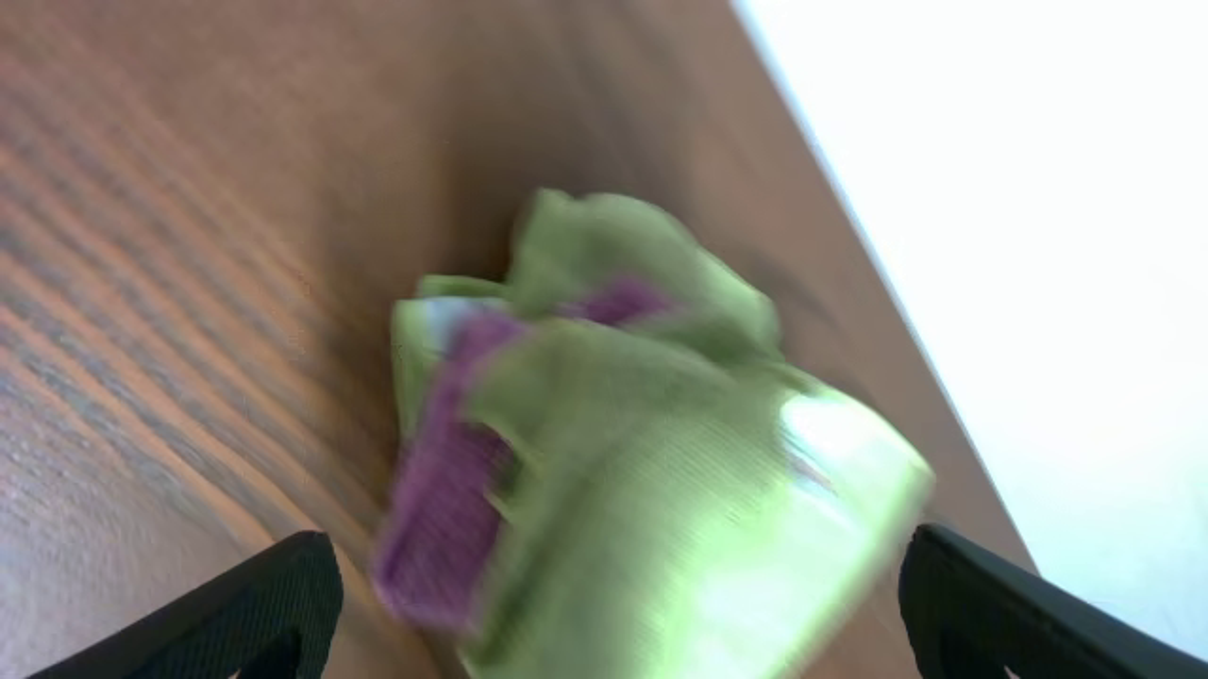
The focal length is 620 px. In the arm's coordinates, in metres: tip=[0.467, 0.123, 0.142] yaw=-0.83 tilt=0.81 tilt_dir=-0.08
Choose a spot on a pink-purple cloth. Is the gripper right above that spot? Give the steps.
Pink-purple cloth: pixel (442, 525)
Going straight down, the gripper lands at: (343, 457)
Offset right in the image: about 0.016 m
Offset up in the image: about -0.016 m
Image right, in the arm's axes = (cos(yaw), sin(yaw)) = (cos(-0.83), sin(-0.83)) = (0.675, -0.738)
Image up, in the arm's axes = (-sin(yaw), cos(yaw)) = (0.738, 0.675)
Move = offset right * image right + offset up * image up = 0.016 * (0.675, -0.738) + (-0.016) * (0.738, 0.675) = (-0.001, -0.023) m
New position = tip + move = (0.467, 0.123) + (-0.001, -0.023) = (0.466, 0.100) m
Distance to move = sqrt((-0.001)^2 + (-0.023)^2) = 0.023 m
Lined up (within 0.02 m)? 0.023 >= 0.02, so no
